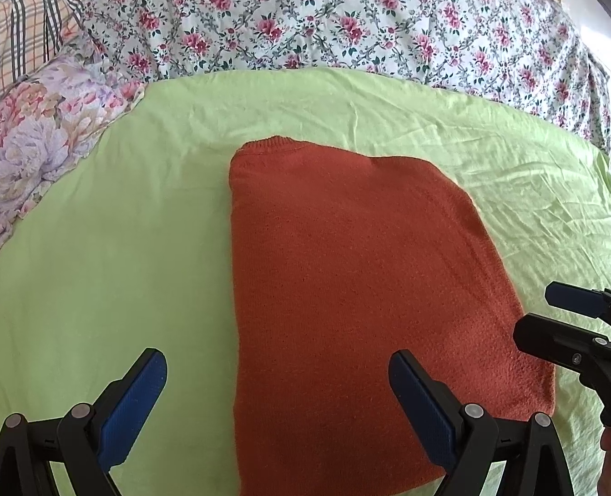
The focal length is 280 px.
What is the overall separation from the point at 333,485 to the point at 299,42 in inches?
24.07

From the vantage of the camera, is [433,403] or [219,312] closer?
[433,403]

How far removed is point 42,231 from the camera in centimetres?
26.6

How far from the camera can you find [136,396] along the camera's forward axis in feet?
0.231

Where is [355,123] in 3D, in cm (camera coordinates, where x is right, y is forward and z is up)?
(7.9, 39.1, 18.9)

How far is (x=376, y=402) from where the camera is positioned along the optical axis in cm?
14.1

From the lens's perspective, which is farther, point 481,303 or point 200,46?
point 200,46

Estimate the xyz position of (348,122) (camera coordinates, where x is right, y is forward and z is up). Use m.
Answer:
(0.068, 0.391, 0.190)

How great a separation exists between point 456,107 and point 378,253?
437 mm

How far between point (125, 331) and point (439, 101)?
0.591 metres

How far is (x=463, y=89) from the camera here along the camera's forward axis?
46.0 centimetres

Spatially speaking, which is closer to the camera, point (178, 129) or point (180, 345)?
point (180, 345)

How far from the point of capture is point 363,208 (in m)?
0.240

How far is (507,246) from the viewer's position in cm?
27.2

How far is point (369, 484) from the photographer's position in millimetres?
116

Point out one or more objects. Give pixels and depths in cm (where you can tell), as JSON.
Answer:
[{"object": "rust-orange knitted garment", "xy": [355, 311], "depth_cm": 17.4}, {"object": "floral pillow", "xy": [27, 147]}, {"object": "light green sheet", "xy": [100, 284], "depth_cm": 22.2}, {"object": "flowered quilt", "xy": [328, 16]}]

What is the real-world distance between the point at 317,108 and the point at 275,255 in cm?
30.9

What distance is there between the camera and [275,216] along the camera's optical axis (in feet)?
0.725
